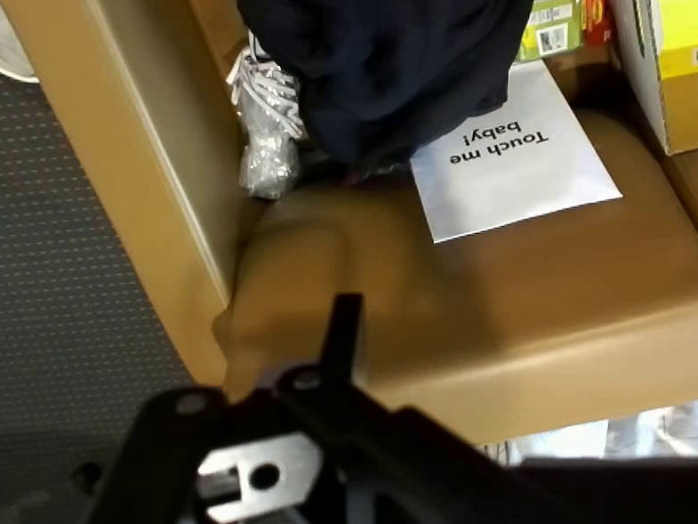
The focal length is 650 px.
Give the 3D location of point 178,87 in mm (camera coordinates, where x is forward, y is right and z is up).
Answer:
(858, -214, 222)

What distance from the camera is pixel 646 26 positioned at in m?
0.71

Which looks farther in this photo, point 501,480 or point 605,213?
point 605,213

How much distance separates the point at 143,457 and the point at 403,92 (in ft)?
2.38

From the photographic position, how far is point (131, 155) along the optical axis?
0.79 metres

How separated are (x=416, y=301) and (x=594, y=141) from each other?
1.064ft

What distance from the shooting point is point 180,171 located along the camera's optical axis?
0.81 meters

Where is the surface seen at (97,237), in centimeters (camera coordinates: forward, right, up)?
(160.3, -58.1, 5.9)

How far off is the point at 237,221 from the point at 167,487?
864mm

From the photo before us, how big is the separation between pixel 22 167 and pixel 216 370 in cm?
89.5

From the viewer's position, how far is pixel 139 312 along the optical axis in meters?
1.69

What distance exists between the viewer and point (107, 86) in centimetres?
75.5

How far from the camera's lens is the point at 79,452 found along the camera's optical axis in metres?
1.91

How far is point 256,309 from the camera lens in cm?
82.8

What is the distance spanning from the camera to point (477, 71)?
31.06 inches

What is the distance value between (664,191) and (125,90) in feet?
2.07

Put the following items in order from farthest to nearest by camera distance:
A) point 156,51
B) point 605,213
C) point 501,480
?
point 156,51
point 605,213
point 501,480

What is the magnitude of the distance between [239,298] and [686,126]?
0.60 m

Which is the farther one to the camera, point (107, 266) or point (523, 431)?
point (107, 266)

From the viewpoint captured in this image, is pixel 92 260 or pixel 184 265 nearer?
pixel 184 265

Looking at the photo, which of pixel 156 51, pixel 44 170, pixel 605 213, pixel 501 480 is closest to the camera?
pixel 501 480

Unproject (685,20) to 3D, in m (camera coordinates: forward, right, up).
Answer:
(0.816, 0.443, 0.319)

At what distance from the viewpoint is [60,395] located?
1824mm
